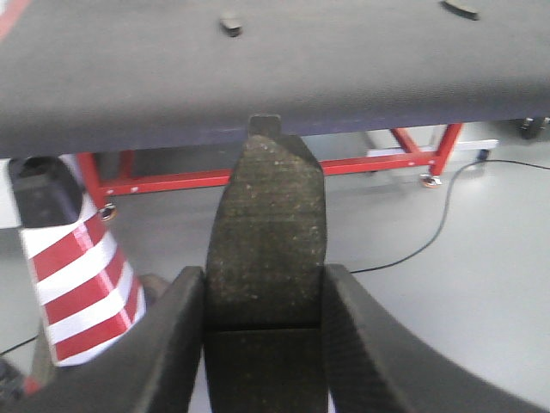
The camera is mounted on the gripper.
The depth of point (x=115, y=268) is 970 millimeters.
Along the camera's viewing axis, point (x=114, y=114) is 639 millimeters out.
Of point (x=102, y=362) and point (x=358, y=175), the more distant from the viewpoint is point (x=358, y=175).
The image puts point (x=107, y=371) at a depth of 73 millimeters.
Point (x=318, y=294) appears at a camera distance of 118 millimeters.
